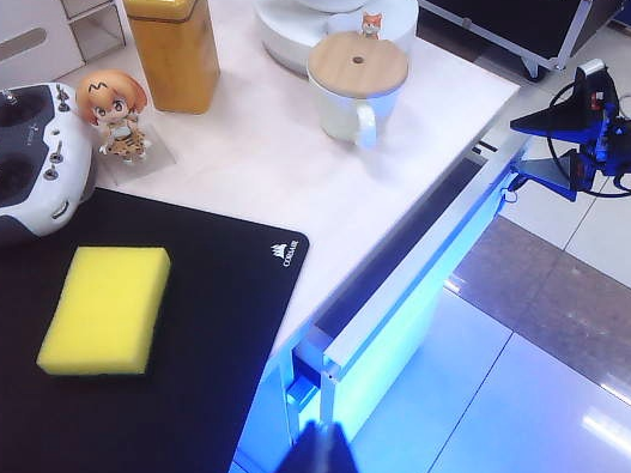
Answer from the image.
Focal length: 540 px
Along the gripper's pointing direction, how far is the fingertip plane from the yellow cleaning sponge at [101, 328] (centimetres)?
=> 24.3
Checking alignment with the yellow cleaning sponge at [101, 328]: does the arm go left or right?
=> left
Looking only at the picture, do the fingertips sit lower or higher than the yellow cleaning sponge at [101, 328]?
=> lower
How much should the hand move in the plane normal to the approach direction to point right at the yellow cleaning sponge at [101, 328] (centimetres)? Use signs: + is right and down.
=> (-19.5, 18.9)
